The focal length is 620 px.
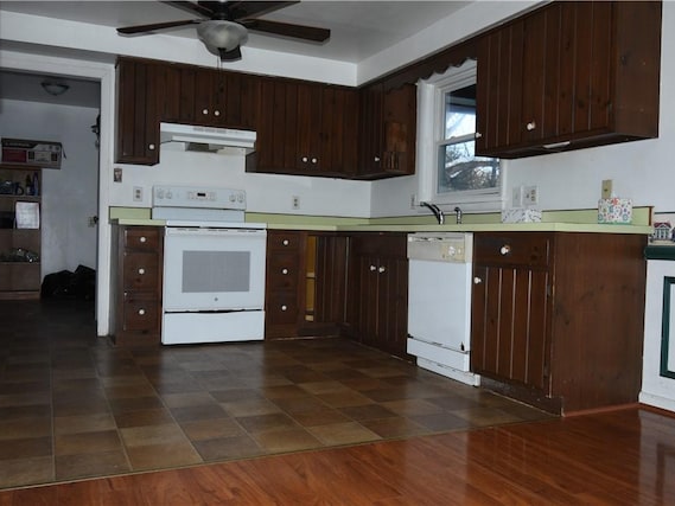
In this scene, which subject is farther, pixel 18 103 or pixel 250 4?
pixel 18 103

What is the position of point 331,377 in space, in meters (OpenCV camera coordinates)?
(-0.03, 0.72, 3.55)

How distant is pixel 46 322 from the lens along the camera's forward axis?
212 inches

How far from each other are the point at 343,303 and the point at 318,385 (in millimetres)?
1620

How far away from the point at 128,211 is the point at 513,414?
335 centimetres

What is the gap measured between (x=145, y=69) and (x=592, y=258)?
350 centimetres

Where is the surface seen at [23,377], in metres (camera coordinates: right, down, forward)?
(-1.73, 0.69, 3.36)

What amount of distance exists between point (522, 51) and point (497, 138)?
506mm

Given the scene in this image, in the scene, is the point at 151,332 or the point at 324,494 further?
the point at 151,332

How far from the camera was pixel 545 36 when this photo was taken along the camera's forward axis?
3.41m

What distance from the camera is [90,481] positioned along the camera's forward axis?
77.9 inches

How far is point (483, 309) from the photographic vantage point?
10.9ft

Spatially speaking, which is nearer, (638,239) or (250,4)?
(638,239)

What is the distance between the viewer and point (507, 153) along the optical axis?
12.5 ft

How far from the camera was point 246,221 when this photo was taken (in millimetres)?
5295

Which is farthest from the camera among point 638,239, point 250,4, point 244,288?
point 244,288

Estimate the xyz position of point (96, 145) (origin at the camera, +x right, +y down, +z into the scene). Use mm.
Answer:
(-3065, -1373, 7788)

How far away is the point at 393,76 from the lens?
5009 mm

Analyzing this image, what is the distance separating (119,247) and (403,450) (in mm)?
2822

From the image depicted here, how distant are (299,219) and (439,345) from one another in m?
2.23

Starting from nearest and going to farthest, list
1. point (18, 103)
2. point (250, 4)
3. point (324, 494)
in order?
point (324, 494) → point (250, 4) → point (18, 103)

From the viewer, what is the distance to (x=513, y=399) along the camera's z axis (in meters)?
3.15

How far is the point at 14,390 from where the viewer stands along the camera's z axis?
3079mm
